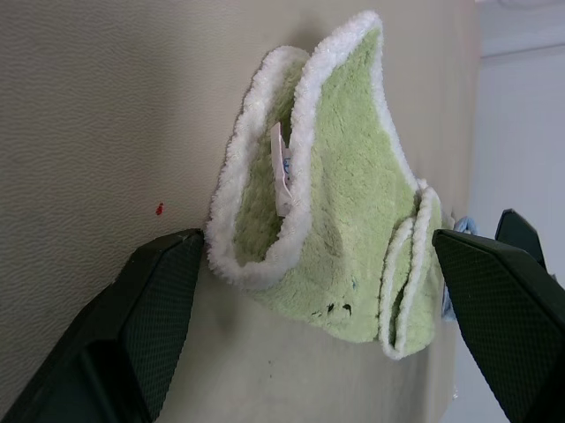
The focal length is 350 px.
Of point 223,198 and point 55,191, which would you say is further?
point 223,198

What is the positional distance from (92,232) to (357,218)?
114mm

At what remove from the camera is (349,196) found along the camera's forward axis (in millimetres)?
150

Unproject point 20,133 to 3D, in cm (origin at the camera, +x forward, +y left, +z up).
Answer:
(6.2, 4.7, 1.4)

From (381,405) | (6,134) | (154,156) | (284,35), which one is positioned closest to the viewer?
(6,134)

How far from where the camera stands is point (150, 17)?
0.080 metres

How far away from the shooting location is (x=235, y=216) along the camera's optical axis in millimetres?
100

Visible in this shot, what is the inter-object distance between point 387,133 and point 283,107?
8.0 cm

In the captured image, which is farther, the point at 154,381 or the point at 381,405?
the point at 381,405

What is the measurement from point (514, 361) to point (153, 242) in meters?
0.080

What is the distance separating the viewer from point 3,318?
0.062m

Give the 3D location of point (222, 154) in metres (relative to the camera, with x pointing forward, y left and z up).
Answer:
(0.100, 0.017, 0.017)

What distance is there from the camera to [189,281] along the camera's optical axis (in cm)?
8.4

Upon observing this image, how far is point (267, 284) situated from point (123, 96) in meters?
0.058

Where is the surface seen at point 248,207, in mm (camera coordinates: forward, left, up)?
(104, 10, 2)

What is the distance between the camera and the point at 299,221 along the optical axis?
9.8 centimetres

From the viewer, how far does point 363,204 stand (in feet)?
0.532

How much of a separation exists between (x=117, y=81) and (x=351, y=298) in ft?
0.427

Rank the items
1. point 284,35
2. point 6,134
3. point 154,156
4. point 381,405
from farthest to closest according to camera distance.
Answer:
point 381,405 → point 284,35 → point 154,156 → point 6,134

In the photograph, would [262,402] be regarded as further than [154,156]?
Yes

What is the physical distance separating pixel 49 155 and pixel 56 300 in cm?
2.9

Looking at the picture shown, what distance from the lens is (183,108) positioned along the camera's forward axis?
0.287 ft

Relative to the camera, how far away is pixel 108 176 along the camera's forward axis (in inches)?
2.96
